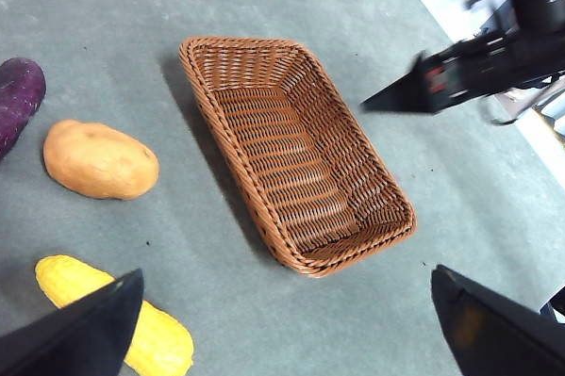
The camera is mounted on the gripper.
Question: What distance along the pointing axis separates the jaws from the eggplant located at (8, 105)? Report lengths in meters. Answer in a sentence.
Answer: Along the gripper's pointing direction, the eggplant located at (8, 105) lies ahead of the fingertips by 0.249 m.

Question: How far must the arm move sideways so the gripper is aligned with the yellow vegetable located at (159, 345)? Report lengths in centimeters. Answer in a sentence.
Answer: In the left-right direction, the yellow vegetable located at (159, 345) is displaced from the claw by 9.2 cm to the left.

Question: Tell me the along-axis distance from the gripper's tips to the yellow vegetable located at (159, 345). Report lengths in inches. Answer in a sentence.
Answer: Along the gripper's pointing direction, the yellow vegetable located at (159, 345) lies ahead of the fingertips by 5.3 in.

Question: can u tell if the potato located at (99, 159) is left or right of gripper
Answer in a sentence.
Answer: In the photo, the potato located at (99, 159) is found to the left of the gripper.

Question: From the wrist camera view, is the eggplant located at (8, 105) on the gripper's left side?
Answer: Yes

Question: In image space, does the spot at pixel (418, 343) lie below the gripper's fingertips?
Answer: Yes.

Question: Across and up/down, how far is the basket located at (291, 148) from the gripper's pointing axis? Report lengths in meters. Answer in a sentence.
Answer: The alignment correction needed for the basket located at (291, 148) in gripper coordinates is 0.003 m to the right and 0.060 m down.

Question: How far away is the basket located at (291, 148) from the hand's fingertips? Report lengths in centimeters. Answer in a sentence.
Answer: From the fingertips, the distance to the basket located at (291, 148) comes to 40.9 cm.

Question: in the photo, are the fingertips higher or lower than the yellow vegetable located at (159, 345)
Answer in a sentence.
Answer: In the photo, the fingertips appear higher than the yellow vegetable located at (159, 345).

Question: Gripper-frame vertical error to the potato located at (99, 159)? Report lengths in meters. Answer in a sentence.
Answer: In gripper coordinates, the vertical correction needed to align with the potato located at (99, 159) is 0.024 m down.

